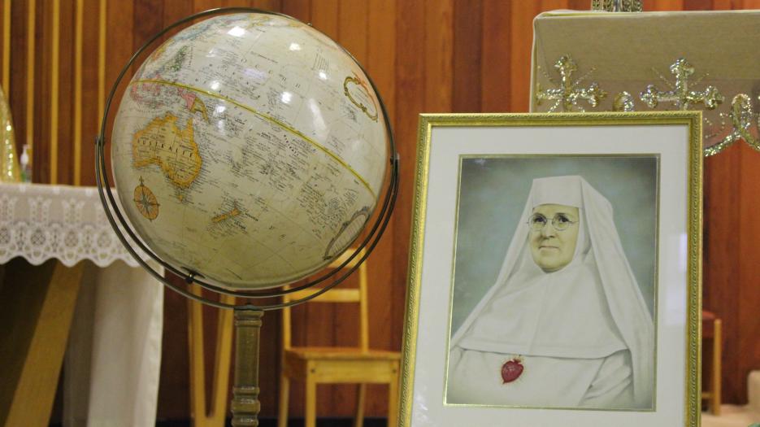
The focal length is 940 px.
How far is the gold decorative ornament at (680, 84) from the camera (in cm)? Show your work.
Opposite edges: (640, 96), (724, 97)
Physical size ~ 18.7 cm
Apparent size = sqrt((724 - 640)**2 + (97 - 96)**2) = 84 px
Distance from the camera = focal length * physical size / apparent size = 940 * 18.7 / 84 = 209.3 cm
